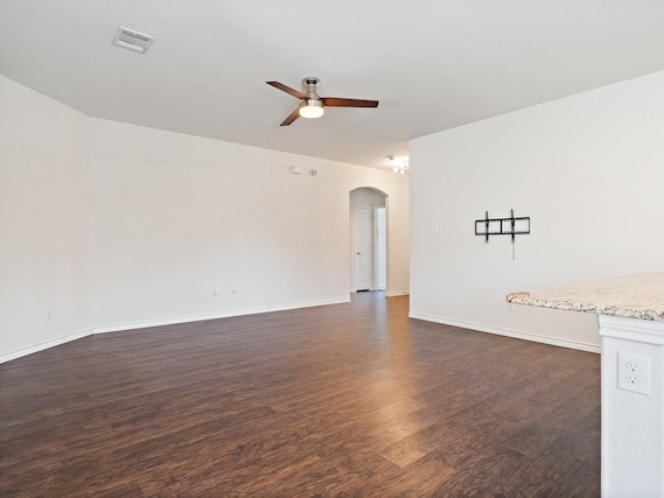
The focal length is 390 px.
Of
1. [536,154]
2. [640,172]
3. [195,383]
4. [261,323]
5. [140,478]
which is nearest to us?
[140,478]

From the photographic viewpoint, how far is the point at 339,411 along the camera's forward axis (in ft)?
8.35

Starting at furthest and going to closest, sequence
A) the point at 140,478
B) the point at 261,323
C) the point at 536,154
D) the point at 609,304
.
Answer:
the point at 261,323, the point at 536,154, the point at 140,478, the point at 609,304

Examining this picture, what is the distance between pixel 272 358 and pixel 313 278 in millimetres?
3376

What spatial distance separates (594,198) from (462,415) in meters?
2.85

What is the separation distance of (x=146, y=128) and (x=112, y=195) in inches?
39.8

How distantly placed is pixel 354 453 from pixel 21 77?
4.37 m

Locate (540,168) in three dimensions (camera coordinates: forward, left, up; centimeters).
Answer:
(440, -232, 89)

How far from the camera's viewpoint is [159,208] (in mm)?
5256

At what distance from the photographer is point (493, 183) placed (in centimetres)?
485

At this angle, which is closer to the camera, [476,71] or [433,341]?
[476,71]

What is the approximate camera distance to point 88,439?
2.14 meters

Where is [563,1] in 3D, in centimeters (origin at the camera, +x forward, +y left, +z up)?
(259, -150, 161)

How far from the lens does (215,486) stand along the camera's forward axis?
1.73m

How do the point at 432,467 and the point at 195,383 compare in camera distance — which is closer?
the point at 432,467

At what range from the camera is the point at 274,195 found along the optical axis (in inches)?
255

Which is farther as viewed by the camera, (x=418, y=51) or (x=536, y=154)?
(x=536, y=154)

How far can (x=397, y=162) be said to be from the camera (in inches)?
287

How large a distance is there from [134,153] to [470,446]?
16.5 feet

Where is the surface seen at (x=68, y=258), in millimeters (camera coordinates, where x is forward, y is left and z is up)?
(4365, 3034, -108)

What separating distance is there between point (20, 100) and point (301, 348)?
3787 millimetres

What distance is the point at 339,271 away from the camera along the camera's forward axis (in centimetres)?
747

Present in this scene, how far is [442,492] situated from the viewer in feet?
5.63
